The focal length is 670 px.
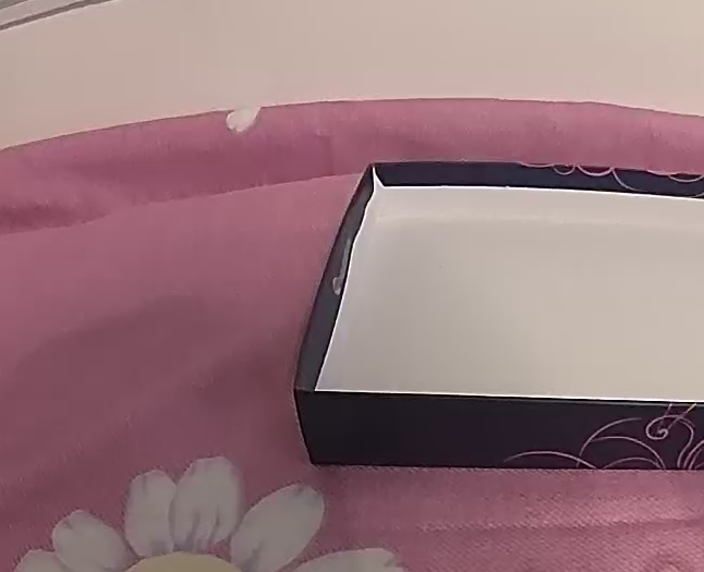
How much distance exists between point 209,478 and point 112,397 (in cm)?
6.8

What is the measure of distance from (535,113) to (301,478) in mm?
287

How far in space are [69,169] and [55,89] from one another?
0.065 meters

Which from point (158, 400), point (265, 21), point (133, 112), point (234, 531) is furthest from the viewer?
point (133, 112)

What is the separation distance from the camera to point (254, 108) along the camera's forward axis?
0.436m

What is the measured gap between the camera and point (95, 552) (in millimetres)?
193

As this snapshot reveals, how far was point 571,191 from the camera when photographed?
0.343 meters

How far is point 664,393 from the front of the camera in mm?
229

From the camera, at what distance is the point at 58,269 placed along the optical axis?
0.361 meters

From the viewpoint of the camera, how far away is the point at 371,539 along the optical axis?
7.46 inches

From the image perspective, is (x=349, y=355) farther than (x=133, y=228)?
No

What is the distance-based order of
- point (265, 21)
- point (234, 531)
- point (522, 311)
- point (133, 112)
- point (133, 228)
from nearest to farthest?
point (234, 531) < point (522, 311) < point (133, 228) < point (265, 21) < point (133, 112)

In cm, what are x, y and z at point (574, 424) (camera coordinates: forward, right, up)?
(19.2, 6.8, -4.1)

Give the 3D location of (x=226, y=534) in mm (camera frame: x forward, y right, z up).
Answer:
(195, -41, -75)

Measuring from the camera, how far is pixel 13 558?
19.3 cm

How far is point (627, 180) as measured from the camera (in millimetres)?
336

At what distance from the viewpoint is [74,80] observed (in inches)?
17.72

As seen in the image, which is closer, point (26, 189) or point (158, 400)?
point (158, 400)

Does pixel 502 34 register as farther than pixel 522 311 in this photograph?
Yes

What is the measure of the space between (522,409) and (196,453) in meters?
0.114

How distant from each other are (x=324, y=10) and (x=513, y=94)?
13.2 cm

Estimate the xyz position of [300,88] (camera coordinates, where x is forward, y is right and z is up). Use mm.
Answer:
(433, -36, 132)

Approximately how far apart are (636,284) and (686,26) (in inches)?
7.88
